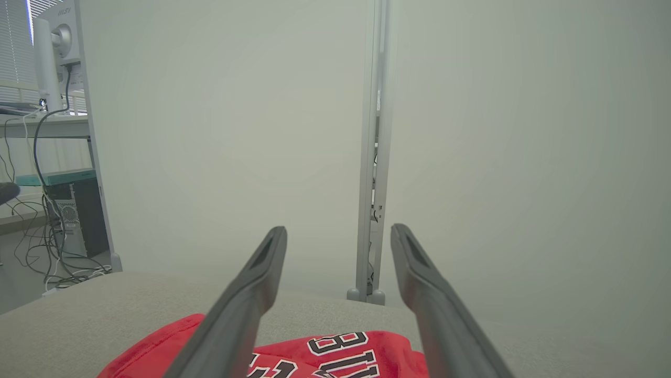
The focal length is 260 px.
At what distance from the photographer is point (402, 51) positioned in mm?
619

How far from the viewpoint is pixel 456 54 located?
589 mm

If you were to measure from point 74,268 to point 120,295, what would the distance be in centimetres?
140.0

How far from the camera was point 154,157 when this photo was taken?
0.862 metres

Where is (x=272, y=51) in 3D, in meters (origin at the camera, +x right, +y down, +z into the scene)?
(-0.166, -0.432, 0.696)

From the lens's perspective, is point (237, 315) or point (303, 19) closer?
point (237, 315)

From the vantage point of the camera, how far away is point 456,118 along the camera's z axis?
2.033 ft

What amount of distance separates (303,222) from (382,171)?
0.911 feet

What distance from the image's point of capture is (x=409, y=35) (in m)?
0.607

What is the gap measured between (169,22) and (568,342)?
1213mm

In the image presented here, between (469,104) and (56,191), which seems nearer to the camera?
(469,104)

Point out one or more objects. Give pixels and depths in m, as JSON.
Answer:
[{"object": "monitor", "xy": [57, 36], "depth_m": 0.925}]

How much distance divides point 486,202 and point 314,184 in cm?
45.4

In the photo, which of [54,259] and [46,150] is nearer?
[54,259]

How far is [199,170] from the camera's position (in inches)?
32.69

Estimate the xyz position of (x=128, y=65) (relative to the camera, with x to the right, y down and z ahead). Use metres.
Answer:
(-0.668, -0.469, 0.814)

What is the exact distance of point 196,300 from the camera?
477 millimetres

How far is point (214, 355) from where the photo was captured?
0.057m
